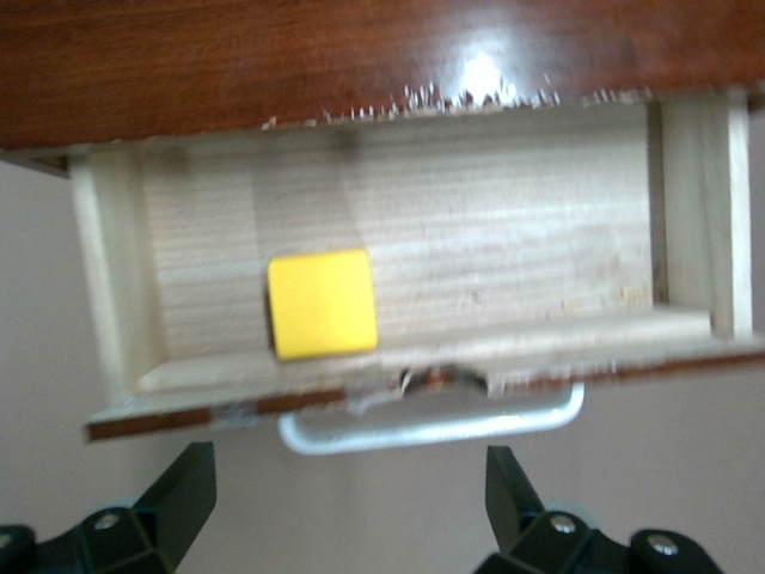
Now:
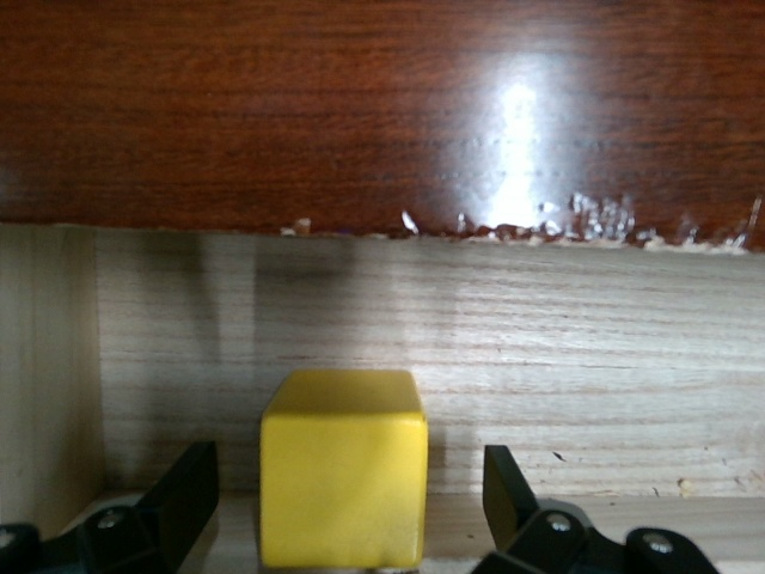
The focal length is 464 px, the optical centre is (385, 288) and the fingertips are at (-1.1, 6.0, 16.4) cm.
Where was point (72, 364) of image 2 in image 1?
[142, 266]
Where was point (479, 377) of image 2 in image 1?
[413, 249]
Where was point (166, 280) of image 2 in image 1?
[195, 208]
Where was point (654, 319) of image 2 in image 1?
[526, 193]
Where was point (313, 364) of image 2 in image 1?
[299, 253]
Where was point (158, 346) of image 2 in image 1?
[194, 255]
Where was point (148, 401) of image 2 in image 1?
[192, 293]
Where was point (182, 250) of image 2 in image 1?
[203, 187]
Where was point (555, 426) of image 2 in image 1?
[470, 277]
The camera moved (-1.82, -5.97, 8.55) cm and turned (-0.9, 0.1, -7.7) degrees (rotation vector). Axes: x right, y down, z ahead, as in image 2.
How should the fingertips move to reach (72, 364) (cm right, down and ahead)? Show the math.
In image 1: (142, 266)
Lens distortion: small
Corrected for the turn = (142, 266) rotated by (0.9, -0.1, 7.7) degrees = (146, 226)
Parallax in y = 226 - 364 = -138 px
Pixels from centre = 226 - 288 = -62 px
Depth = (focal length * move down - pixels from centre * move ahead) / parallax = (464 * (-5.97) - (-62) * 8.55) / (-138) = (-2770.08 - (-530.1)) / (-138) = -2239.98 / (-138) = 16.2 cm
Right of the camera: about -11.1 cm
Down from the camera: about 2.7 cm
Offset = (right, down, depth) - fingertips = (-11.1, 2.7, 16.2) - (-1.1, 6.0, 16.4) = (-10.0, -3.3, -0.2) cm
Would the fingertips close on that exact spot? no
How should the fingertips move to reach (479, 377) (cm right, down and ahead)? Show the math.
In image 1: (413, 249)
Lens distortion: small
Corrected for the turn = (413, 249) rotated by (0.9, -0.1, 7.7) degrees = (418, 246)
Parallax in y = 246 - 377 = -131 px
Pixels from centre = 246 - 288 = -42 px
Depth = (focal length * move down - pixels from centre * move ahead) / parallax = (464 * (-5.97) - (-42) * 8.55) / (-131) = (-2770.08 - (-359.1)) / (-131) = -2410.98 / (-131) = 18.4 cm
Right of the camera = (x - centre x) * depth / focal length = (479 - 385) * 18.4 / 464 = 3.7 cm
Down from the camera = (y - centre y) * depth / focal length = (377 - 288) * 18.4 / 464 = 3.5 cm
Offset = (right, down, depth) - fingertips = (3.7, 3.5, 18.4) - (-1.1, 6.0, 16.4) = (4.8, -2.5, 2.0) cm
Would the fingertips close on that exact spot? no
